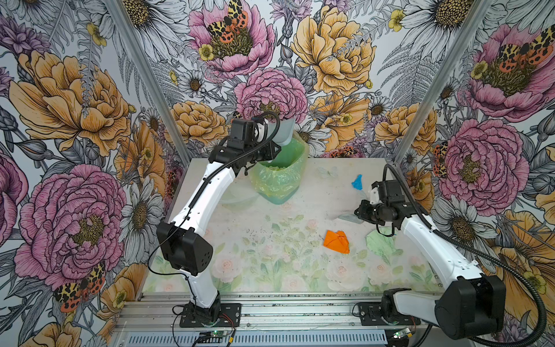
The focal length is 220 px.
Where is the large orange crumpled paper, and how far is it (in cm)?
(338, 241), 92.2 cm
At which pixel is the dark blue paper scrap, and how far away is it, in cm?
(357, 184), 112.0 cm
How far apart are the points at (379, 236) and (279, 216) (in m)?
0.431
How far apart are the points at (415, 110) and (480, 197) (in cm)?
49.1
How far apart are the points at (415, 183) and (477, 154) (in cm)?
37.6
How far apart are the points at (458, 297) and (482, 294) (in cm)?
8.8
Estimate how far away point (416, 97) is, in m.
1.001
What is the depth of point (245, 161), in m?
0.592
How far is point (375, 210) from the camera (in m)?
0.716
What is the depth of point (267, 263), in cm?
87.0
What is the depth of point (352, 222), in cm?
88.9
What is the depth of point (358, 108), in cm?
104.1
